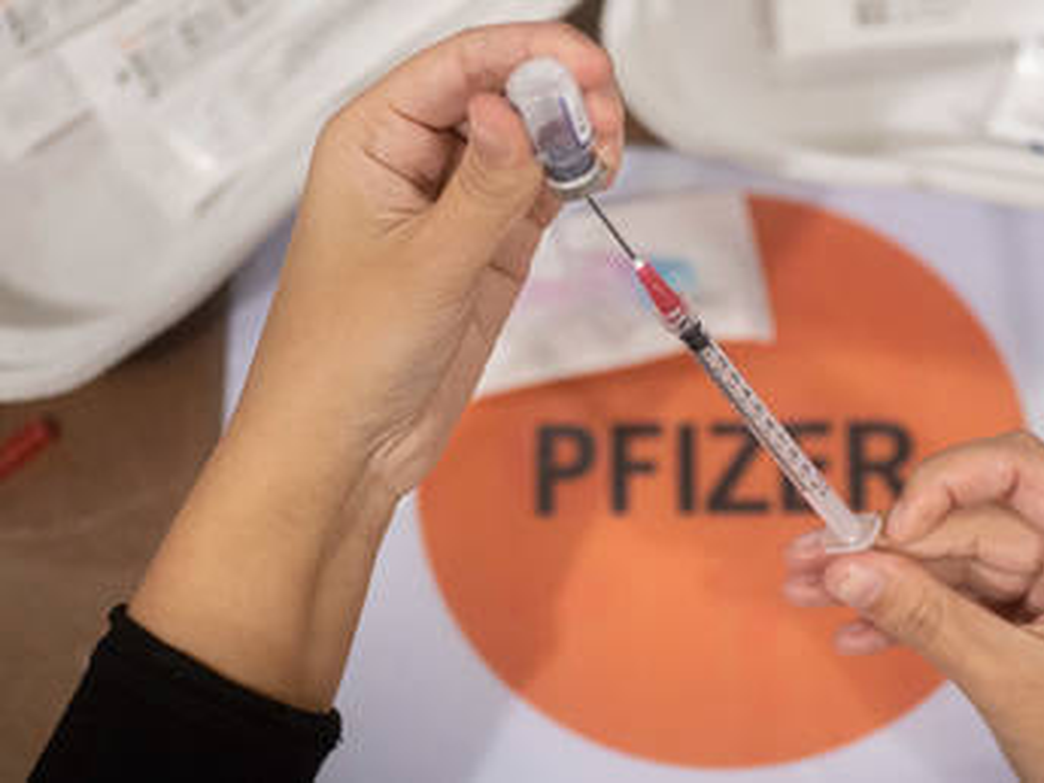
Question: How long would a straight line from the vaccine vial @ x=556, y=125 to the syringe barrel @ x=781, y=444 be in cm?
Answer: 11.9 centimetres

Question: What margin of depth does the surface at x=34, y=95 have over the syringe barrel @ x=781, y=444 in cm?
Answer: 10.0 centimetres

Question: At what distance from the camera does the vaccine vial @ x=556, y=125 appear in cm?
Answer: 42.7 centimetres

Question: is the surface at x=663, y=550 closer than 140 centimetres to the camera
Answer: yes

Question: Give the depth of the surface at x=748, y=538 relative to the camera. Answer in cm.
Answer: 61.9 centimetres

